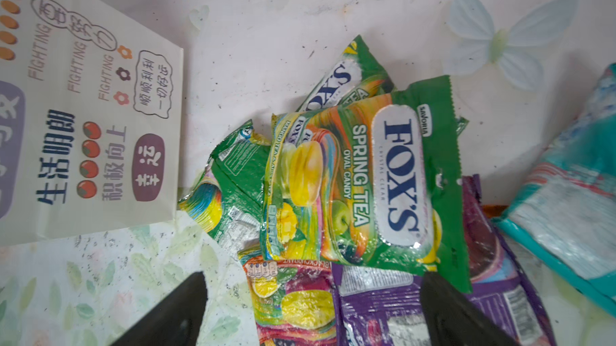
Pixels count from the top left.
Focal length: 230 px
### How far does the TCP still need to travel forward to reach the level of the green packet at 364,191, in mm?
The green packet at 364,191 is 76 mm ahead.

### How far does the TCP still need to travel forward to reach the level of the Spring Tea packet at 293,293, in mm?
The Spring Tea packet at 293,293 is 67 mm ahead.

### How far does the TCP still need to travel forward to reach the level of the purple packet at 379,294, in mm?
The purple packet at 379,294 is 51 mm ahead.

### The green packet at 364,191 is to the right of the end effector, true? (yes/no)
Yes

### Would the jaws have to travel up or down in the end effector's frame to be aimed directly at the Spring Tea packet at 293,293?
In the gripper's frame, the vertical direction toward the Spring Tea packet at 293,293 is down.

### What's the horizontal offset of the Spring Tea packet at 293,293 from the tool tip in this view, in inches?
About 0.8 in to the left.

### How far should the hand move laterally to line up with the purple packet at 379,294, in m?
Roughly 0.050 m to the right for the purple packet at 379,294.

